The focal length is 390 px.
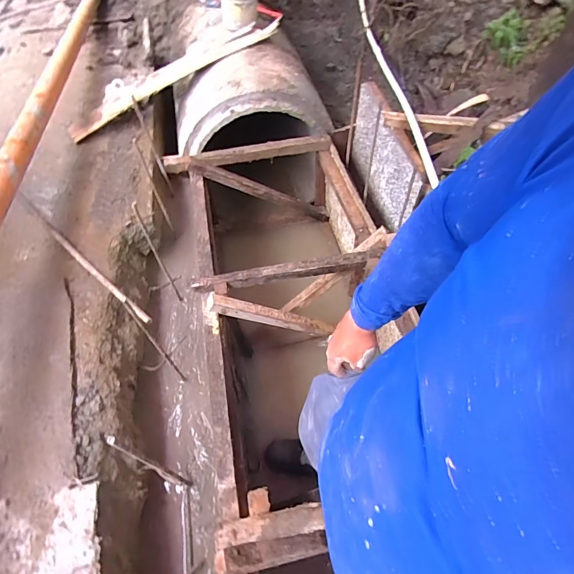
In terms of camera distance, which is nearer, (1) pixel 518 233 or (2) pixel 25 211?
(1) pixel 518 233

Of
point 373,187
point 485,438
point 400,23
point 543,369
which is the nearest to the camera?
point 543,369

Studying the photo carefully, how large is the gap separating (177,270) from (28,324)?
0.485m

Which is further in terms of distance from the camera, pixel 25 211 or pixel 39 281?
pixel 25 211

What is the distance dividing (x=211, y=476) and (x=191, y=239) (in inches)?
33.66

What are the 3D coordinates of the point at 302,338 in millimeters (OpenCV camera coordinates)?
(64, 211, 1601)

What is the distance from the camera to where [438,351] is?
9.23 inches

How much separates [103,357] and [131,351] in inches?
3.83

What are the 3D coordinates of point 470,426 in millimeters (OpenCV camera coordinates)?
(96, 73, 206)

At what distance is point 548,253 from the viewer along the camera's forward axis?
0.614ft

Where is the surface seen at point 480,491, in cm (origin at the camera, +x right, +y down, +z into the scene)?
(9.8, 10.3, 19.7)

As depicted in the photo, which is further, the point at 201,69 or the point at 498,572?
the point at 201,69

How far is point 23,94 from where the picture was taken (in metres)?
1.821

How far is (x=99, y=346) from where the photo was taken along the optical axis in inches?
42.36

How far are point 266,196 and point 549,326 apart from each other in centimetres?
166.9

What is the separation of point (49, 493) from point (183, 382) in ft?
1.463

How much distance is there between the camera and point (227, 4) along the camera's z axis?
69.24 inches

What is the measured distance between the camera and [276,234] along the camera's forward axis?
193.3 centimetres

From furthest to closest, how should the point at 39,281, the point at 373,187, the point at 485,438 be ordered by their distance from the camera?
the point at 373,187
the point at 39,281
the point at 485,438

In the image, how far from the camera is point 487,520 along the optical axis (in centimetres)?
19.3

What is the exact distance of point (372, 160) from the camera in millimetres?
1687

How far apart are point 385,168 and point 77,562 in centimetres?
151.8

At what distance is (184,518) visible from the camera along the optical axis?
3.303ft
